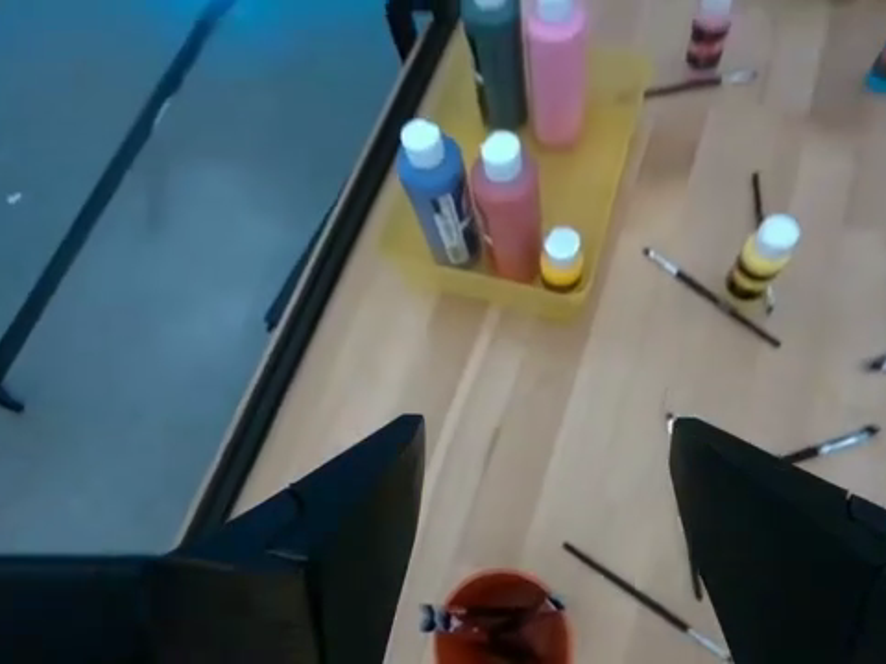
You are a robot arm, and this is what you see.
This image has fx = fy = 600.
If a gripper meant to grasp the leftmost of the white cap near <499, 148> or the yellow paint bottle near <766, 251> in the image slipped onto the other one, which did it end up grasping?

The yellow paint bottle.

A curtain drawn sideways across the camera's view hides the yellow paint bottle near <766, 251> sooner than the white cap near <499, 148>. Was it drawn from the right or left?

Right.

